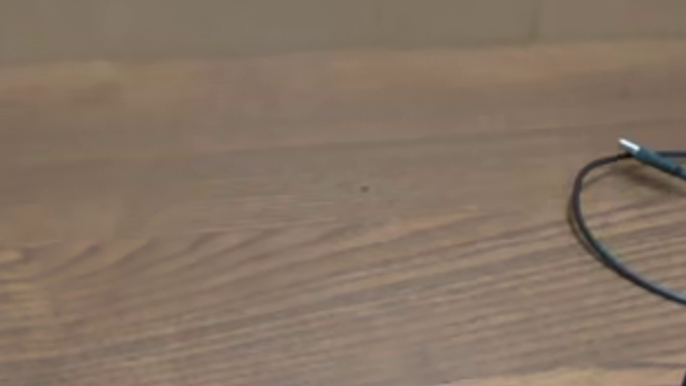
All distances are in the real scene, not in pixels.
Prompt: Measure point (565, 94) to point (418, 216), straight line. Tell me briefly.
Response: Straight-line distance, point (565, 94) to point (418, 216): 212 millimetres.

Prompt: Measure the straight-line distance from point (194, 54) to point (309, 9). Answer in a sentence.
Response: Point (194, 54) and point (309, 9) sit about 105 millimetres from each other.

Prompt: Give the depth of point (309, 9) relative to the camera. Answer in a sentence.
Response: Point (309, 9) appears at a camera distance of 604 millimetres.

Prompt: How far off is point (565, 94) from whoever took this picture? Answer in a sentence.
Response: Point (565, 94) has a depth from the camera of 562 millimetres.

Prompt: Distance of point (194, 54) from the lens? Answer in a sentence.
Response: The distance from the camera to point (194, 54) is 607 millimetres.

Prompt: Point (354, 251) or point (238, 349), farther from camera? Answer in a sentence.
Response: Out of point (354, 251) and point (238, 349), the one further from the camera is point (354, 251).

Prompt: How far away does point (418, 216) sit from the point where this was shot? Answer in a sentence.
Response: Seen from the camera, point (418, 216) lies at a depth of 421 millimetres.

